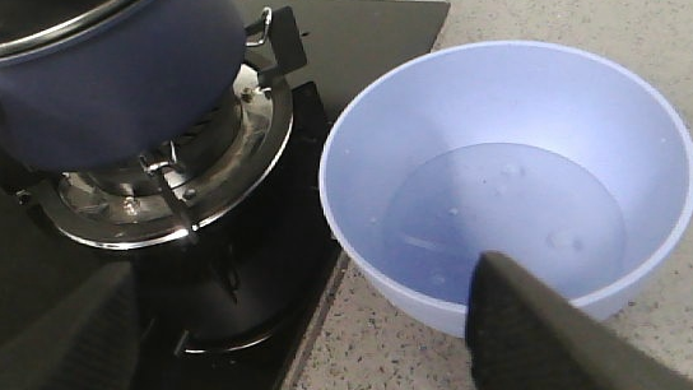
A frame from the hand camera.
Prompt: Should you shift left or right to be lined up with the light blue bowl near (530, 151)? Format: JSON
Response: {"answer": "right"}

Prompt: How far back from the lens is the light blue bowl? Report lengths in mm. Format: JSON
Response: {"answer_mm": 323}

